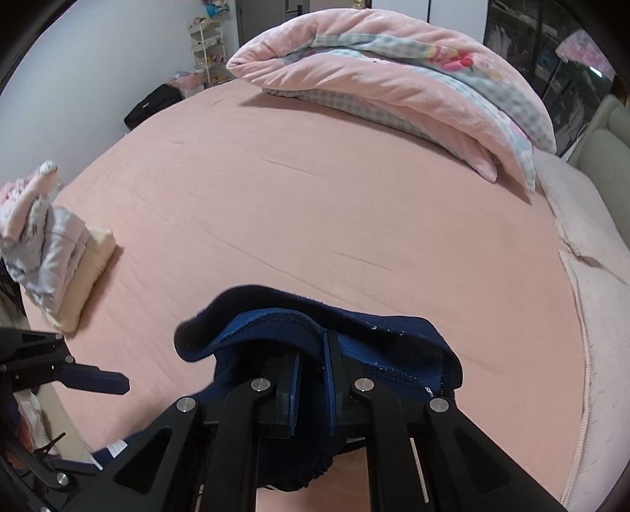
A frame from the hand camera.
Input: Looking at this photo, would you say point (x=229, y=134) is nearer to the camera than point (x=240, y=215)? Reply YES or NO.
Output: NO.
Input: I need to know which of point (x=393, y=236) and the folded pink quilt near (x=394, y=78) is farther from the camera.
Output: folded pink quilt near (x=394, y=78)
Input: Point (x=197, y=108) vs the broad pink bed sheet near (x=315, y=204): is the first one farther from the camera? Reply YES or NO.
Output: YES.
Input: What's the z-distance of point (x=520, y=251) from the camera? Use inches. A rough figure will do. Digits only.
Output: 13
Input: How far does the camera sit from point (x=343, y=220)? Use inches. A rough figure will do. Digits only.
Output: 14
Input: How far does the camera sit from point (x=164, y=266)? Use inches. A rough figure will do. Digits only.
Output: 12
